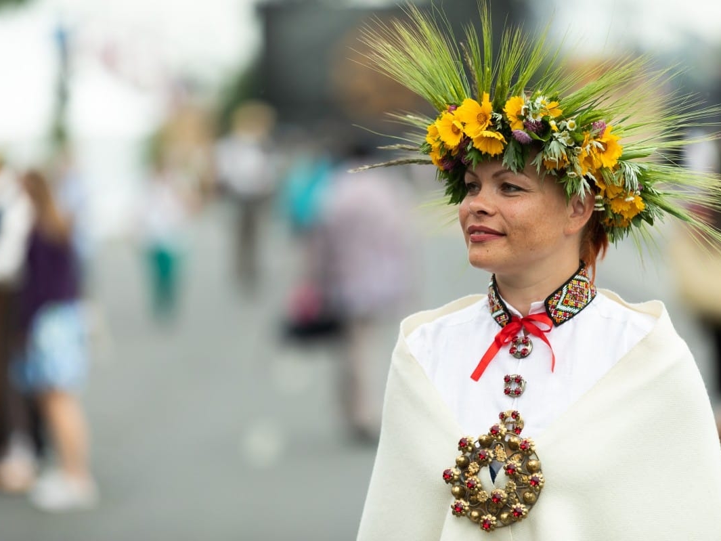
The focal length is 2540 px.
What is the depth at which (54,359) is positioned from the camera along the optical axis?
1487cm

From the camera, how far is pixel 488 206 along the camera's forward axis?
222 inches

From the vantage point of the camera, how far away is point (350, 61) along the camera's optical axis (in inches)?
255

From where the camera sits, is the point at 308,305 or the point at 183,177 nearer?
the point at 308,305

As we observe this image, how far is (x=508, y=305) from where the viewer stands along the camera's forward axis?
19.3 feet

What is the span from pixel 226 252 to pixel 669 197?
46.8m

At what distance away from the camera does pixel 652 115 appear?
599cm

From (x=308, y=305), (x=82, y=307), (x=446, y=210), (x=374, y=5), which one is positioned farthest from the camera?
(x=308, y=305)

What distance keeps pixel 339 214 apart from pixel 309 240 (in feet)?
5.42

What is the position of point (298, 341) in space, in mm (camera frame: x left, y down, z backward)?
(454, 524, -18717)

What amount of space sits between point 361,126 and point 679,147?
0.80 m

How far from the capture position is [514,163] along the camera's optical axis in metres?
5.61

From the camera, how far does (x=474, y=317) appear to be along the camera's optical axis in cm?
607

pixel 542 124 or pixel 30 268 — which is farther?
pixel 30 268

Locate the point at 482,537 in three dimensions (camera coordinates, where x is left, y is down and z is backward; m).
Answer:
(-0.27, 0.58, -5.54)

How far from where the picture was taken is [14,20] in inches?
1354

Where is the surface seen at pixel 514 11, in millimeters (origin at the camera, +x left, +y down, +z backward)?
(-656, -1100, -10795)

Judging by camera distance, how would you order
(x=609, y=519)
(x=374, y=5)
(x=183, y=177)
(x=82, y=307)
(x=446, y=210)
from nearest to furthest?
(x=609, y=519)
(x=446, y=210)
(x=374, y=5)
(x=82, y=307)
(x=183, y=177)

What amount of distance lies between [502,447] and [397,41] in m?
1.14

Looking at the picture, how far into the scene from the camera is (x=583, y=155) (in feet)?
18.4

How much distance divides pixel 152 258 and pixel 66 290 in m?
12.7

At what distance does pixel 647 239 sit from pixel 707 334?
7398 mm

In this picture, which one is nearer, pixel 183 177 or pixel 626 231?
pixel 626 231
